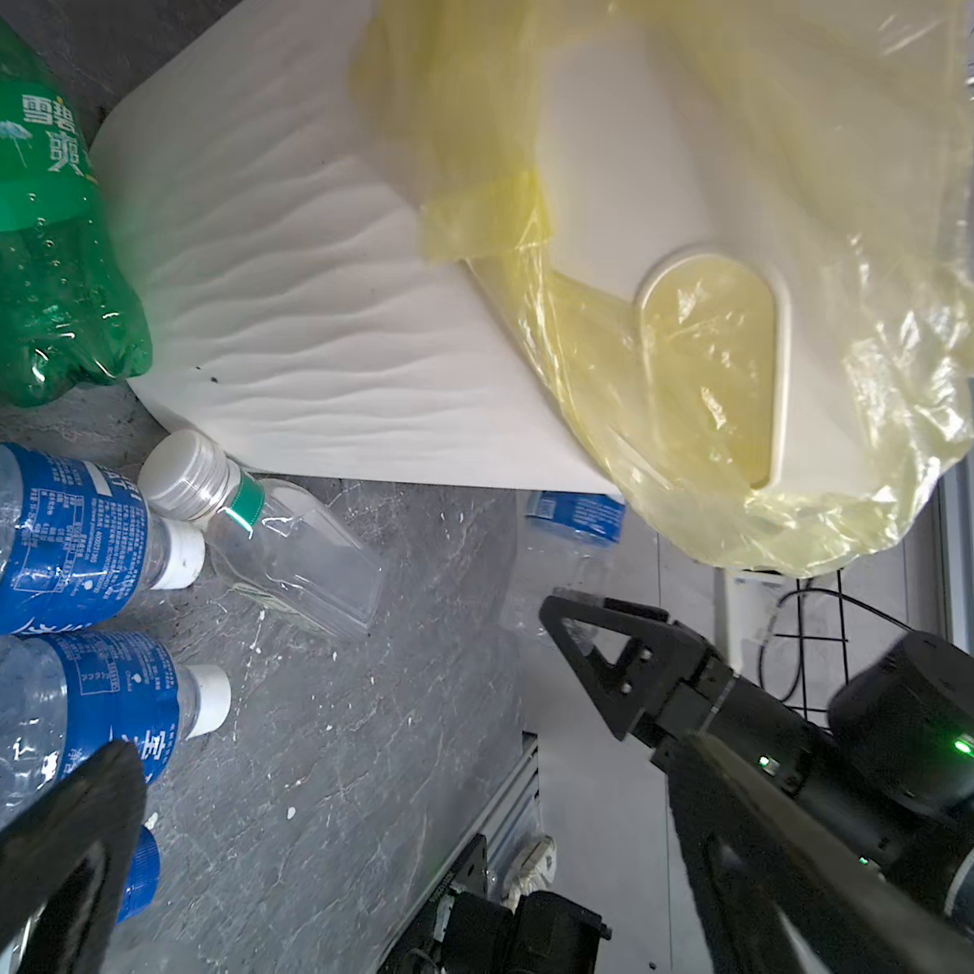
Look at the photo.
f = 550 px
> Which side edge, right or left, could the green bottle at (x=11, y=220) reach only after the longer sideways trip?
right
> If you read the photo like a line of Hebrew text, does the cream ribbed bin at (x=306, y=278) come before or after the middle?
after
